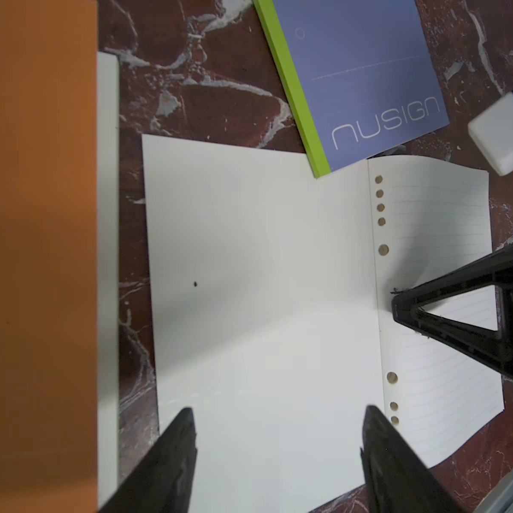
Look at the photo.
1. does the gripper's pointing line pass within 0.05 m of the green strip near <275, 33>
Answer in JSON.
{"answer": false}
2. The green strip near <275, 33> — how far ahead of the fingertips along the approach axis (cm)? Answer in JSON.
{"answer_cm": 15.3}
